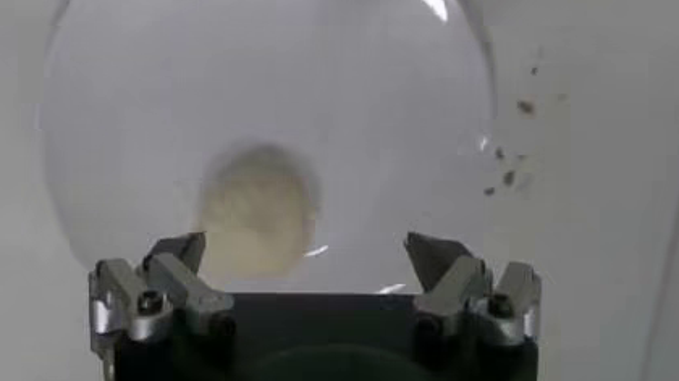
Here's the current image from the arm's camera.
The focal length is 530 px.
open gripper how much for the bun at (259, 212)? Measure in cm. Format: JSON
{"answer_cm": 8.8}

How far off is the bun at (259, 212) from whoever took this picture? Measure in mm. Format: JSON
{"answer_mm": 387}

